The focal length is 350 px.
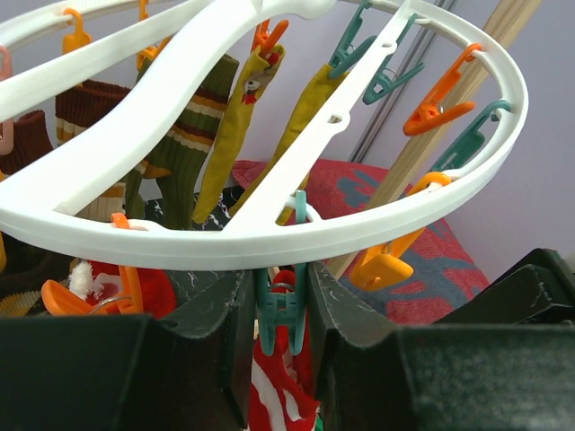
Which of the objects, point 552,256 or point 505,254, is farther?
point 505,254

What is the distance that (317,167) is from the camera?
0.739 metres

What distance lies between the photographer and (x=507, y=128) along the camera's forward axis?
0.546 feet

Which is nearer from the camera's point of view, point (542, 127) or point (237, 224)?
point (237, 224)

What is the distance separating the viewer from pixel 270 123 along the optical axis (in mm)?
735

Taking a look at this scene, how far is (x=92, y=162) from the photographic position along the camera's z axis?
0.130 meters

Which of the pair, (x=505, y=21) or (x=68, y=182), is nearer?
(x=68, y=182)

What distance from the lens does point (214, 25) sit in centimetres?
18.4

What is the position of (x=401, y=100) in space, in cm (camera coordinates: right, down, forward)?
(27.6, -29.2, 85.7)

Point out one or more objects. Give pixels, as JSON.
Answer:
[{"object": "hanger", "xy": [269, 241]}]

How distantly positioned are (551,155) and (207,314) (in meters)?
0.751

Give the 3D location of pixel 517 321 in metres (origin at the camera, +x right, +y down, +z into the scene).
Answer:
(0.095, 0.043, 0.144)

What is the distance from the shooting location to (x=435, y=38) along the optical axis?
763mm

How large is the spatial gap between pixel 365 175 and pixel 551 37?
394 millimetres

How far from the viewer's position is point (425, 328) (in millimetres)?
34

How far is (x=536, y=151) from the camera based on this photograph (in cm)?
64.6

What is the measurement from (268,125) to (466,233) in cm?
49.9

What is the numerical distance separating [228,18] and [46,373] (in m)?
0.201
